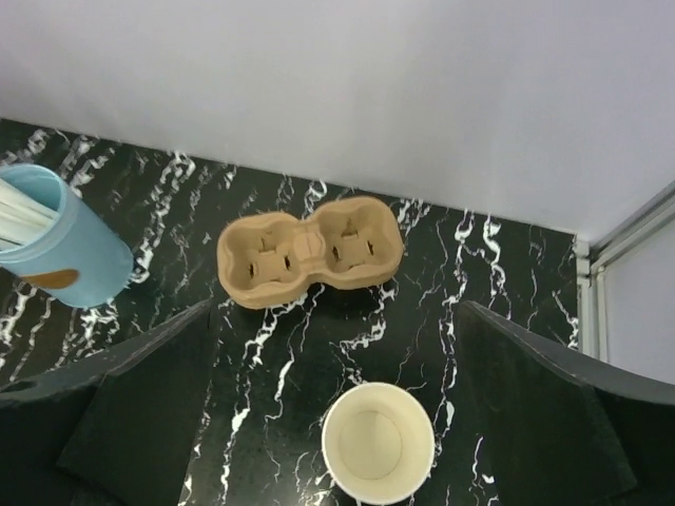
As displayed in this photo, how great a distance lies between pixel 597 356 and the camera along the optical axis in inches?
20.37

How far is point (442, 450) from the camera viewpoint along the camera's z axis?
0.46m

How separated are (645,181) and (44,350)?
0.74 m

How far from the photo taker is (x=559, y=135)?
1.452 feet

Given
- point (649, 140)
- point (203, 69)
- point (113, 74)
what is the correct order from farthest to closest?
1. point (113, 74)
2. point (203, 69)
3. point (649, 140)

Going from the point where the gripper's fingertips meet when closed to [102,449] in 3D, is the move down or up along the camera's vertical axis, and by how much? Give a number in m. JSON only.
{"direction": "down", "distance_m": 0.017}

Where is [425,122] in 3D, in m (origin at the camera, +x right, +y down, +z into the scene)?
(0.096, -0.154, 0.471)

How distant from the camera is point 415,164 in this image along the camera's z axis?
0.54m

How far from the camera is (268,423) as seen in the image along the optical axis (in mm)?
469

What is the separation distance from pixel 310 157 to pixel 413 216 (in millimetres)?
169

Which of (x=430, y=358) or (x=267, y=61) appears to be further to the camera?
(x=430, y=358)

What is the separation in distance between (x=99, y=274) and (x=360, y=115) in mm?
364

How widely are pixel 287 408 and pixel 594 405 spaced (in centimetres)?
44.6

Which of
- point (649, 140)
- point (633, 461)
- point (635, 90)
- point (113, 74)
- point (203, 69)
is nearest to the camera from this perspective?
point (633, 461)

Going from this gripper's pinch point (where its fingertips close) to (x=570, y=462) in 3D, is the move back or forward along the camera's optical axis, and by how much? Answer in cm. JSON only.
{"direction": "back", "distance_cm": 7.2}

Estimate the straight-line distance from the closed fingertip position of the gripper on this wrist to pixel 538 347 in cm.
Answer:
7.0

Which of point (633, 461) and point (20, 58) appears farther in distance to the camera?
point (20, 58)

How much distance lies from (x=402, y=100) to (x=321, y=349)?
304 mm

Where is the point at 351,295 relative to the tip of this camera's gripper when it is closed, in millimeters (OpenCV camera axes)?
(15, 30, 390)

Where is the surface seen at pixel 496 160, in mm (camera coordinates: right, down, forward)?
(187, -117, 499)

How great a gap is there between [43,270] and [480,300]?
0.51 m

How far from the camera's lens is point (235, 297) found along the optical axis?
0.46 metres

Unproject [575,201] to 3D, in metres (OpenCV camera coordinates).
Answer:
(0.302, -0.072, 0.530)

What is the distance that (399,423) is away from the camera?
1.165 feet

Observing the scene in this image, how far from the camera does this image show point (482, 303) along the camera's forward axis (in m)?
0.54

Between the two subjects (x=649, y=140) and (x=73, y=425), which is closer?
(x=73, y=425)

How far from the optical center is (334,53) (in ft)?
1.36
